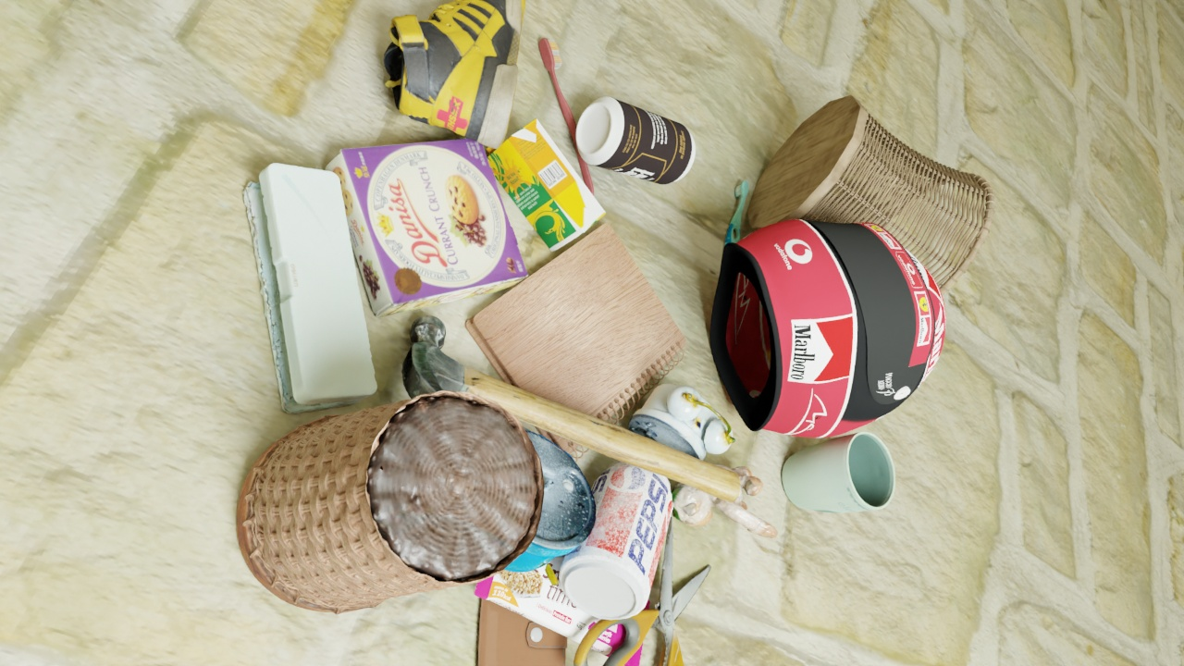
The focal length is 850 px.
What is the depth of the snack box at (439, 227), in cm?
77.2
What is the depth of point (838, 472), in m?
0.920
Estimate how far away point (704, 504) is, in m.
0.827
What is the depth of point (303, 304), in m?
0.653
